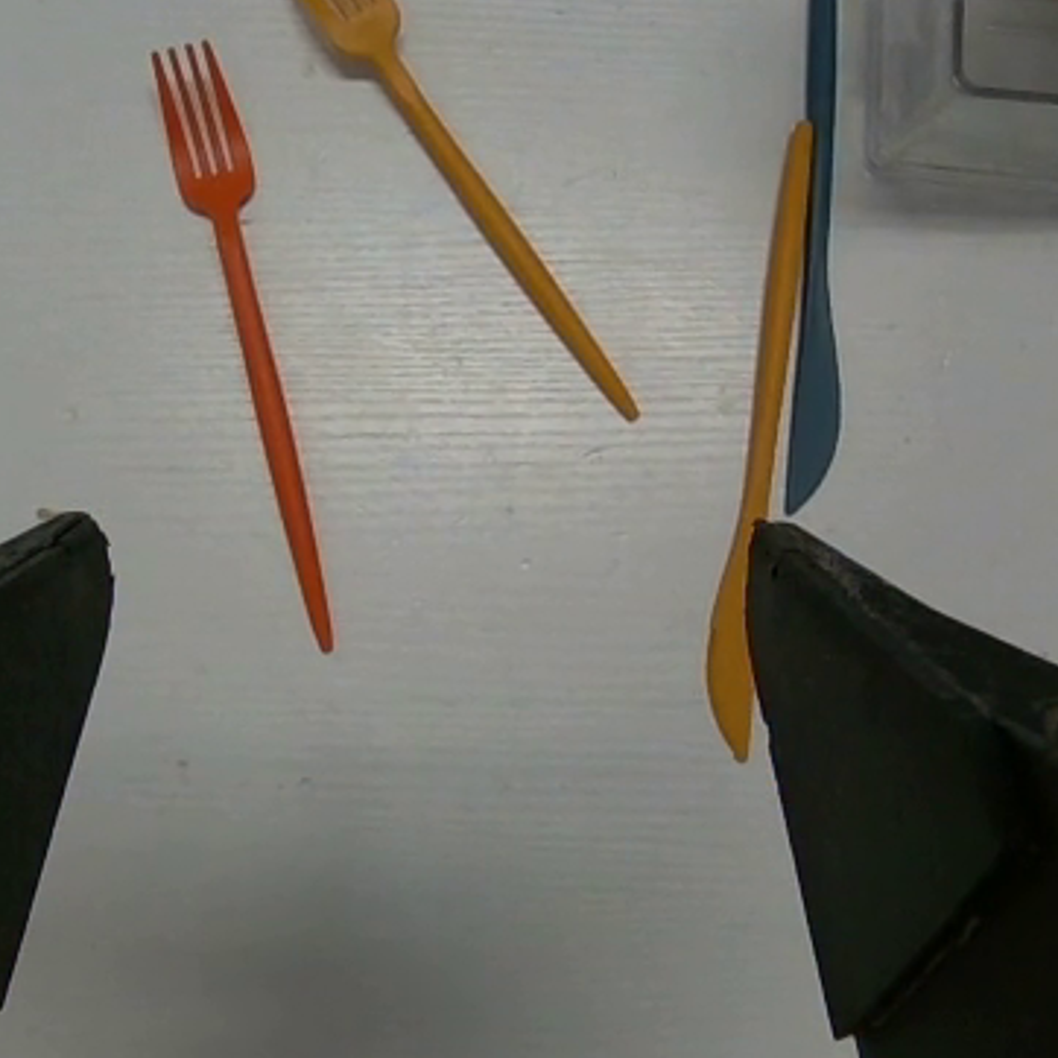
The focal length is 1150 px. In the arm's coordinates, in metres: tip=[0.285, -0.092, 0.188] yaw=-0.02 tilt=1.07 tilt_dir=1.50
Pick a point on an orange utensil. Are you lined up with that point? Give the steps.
Orange utensil: at (208, 144)
Where the gripper would land if it went straight down: (397, 594)
Offset right in the picture ≈ -0.058 m
Offset up in the picture ≈ 0.132 m
Picture right, in the arm's axes = (cos(yaw), sin(yaw)) = (cos(-0.02), sin(-0.02)) = (1.000, -0.020)
Picture up, in the arm's axes = (-sin(yaw), cos(yaw)) = (0.020, 1.000)
Move = offset right × picture right + offset up × picture up = -0.058 × (1.000, -0.020) + 0.132 × (0.020, 1.000) = (-0.055, 0.133) m
Goal = tip + move = (0.285, -0.092) + (-0.055, 0.133) = (0.230, 0.041) m
Distance to move = √((-0.055)² + 0.133²) = 0.144 m
Lined up (within 0.02 m)? 0.144 ≥ 0.02, so no
